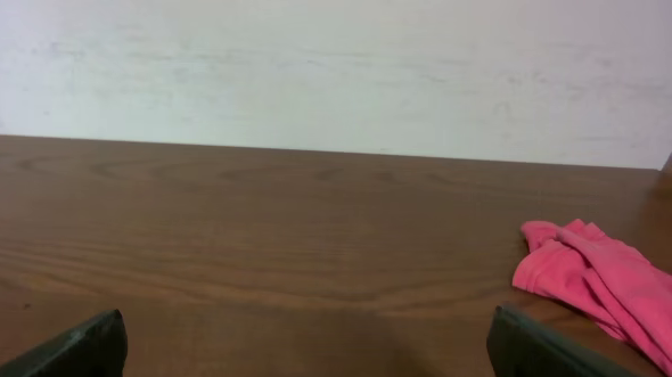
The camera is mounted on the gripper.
Q1. After a 160 millimetres push forward along its pointing axis, is the end effector still shy of the coral-red garment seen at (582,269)? Return a boolean.
A1. True

Q2. How far across, left or right, is the coral-red garment from the jaws? Roughly is fine. Say it as you would aloud.
A2. Right: two hundred fifty-five millimetres

